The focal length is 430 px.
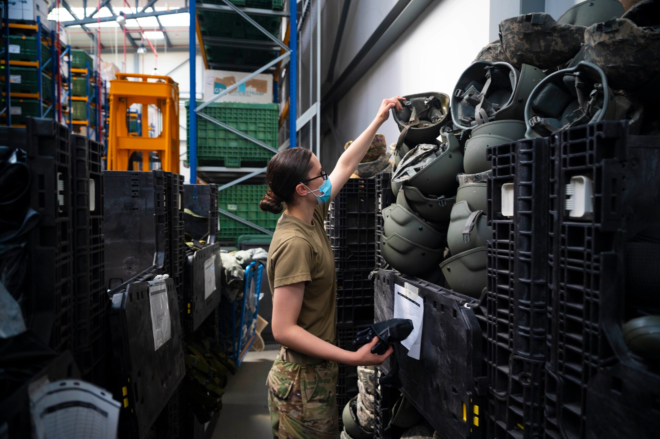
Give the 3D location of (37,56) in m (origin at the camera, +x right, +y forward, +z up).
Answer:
(-4.68, 6.93, 2.61)

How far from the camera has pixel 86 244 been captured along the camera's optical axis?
1.30 metres

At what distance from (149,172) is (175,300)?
683 mm

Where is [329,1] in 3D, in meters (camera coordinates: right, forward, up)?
(-0.01, 7.73, 3.89)

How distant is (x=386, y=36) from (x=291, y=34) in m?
1.32

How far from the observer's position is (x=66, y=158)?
1198mm

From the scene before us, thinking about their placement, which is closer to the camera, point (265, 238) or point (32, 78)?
point (265, 238)

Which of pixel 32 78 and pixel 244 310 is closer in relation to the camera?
pixel 244 310

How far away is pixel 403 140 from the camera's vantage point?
6.58ft

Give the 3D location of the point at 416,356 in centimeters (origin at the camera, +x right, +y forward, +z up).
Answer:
(31, 154, -49)

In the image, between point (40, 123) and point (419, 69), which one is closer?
point (40, 123)

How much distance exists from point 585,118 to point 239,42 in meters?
6.00

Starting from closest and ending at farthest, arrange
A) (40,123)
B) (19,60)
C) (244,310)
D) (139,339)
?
1. (40,123)
2. (139,339)
3. (244,310)
4. (19,60)

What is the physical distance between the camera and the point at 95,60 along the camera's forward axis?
13.9 m

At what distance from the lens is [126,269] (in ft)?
7.34

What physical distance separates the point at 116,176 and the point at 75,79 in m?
9.15

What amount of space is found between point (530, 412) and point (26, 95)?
27.8 ft

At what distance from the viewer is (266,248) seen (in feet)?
17.4

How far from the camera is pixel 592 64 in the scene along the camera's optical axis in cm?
119

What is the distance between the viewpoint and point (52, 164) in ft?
3.61

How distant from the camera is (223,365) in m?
3.14

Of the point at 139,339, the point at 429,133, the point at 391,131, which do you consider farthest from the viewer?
the point at 391,131

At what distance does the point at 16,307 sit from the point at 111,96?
5.67 metres
